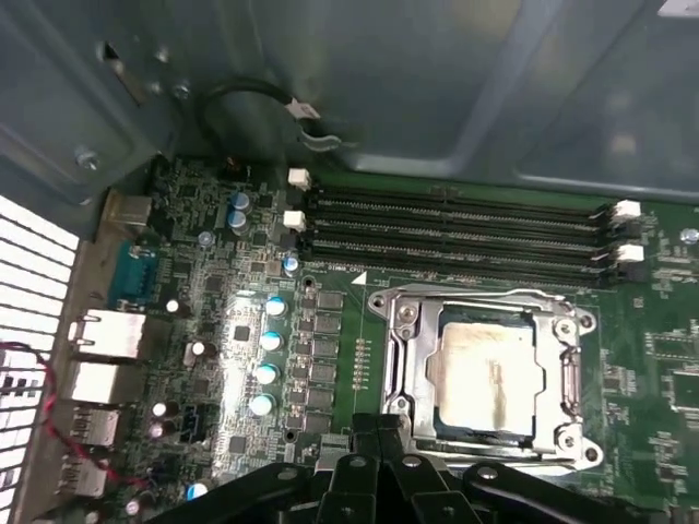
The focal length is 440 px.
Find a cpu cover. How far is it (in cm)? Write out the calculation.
Pixel: (406, 361)
Opposite edges: (386, 375), (579, 383)
Apparent size = sqrt((579 - 386)**2 + (383 - 375)**2) = 193 px
Real size ~ 8.2 cm
Distance from the camera = focal length * real size / apparent size = 440 * 8.2 / 193 = 18.7 cm
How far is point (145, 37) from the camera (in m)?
0.134
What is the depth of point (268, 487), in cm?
9.9
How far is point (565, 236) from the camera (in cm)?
20.1
